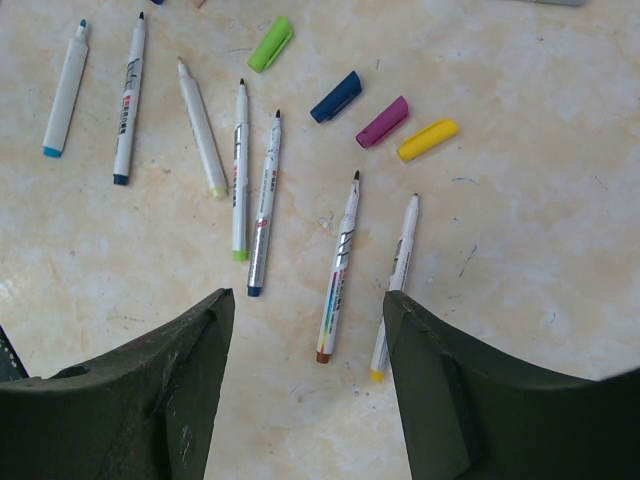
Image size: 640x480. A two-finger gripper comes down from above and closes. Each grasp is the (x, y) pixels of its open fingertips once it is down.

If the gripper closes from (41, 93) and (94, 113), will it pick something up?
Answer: Yes

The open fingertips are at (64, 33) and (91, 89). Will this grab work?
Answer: No

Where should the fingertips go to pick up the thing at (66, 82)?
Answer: [[40, 82], [100, 102]]

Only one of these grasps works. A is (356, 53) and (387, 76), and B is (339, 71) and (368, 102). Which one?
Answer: B

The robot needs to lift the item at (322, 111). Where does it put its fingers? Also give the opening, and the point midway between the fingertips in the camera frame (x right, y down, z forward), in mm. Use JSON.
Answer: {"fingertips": [[321, 83], [353, 119]], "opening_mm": 35, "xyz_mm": [13, -101, 279]}

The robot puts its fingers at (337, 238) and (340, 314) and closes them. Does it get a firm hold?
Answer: No

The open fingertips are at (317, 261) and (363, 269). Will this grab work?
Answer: Yes

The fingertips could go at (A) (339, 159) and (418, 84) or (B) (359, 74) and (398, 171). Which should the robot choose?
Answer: A

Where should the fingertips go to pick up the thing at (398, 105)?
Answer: [[332, 162], [430, 84]]

